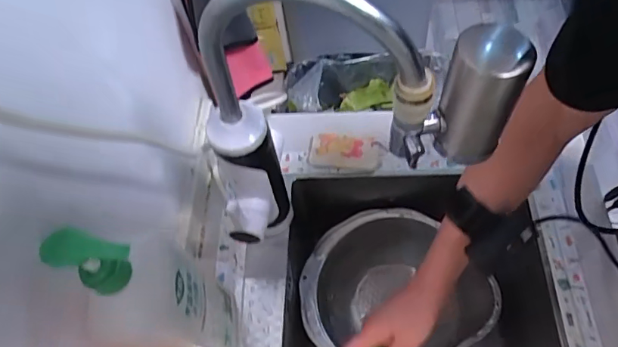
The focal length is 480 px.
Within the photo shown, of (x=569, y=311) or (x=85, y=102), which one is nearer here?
(x=569, y=311)

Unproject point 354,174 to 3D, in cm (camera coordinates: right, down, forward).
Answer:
(6.2, 0.1, 64.3)

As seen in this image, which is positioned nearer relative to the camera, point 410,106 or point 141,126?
point 410,106

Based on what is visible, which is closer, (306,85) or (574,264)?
(574,264)

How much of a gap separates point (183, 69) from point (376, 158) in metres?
0.277

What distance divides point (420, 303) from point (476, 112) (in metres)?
0.241

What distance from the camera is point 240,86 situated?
0.739 meters

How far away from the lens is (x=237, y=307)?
0.581 m

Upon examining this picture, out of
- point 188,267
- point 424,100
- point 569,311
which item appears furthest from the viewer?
point 569,311

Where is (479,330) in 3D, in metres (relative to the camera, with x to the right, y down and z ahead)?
(0.210, 0.192, 0.585)

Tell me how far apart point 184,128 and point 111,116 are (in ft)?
0.291

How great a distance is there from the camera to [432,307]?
0.498 metres

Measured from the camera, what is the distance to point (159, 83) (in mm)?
614

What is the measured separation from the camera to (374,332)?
0.509 metres

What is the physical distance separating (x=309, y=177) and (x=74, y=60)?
1.032 feet

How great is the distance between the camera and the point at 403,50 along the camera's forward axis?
30.9cm

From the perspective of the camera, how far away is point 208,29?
33.5cm

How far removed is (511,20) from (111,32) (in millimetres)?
1682

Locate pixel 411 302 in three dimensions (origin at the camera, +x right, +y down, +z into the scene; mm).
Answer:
(109, 134, 504)

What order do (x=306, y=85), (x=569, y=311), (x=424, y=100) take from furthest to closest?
1. (x=306, y=85)
2. (x=569, y=311)
3. (x=424, y=100)

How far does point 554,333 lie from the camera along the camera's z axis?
0.838m

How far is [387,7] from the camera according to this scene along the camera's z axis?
178.8 centimetres

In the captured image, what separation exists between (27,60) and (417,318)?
1.685ft
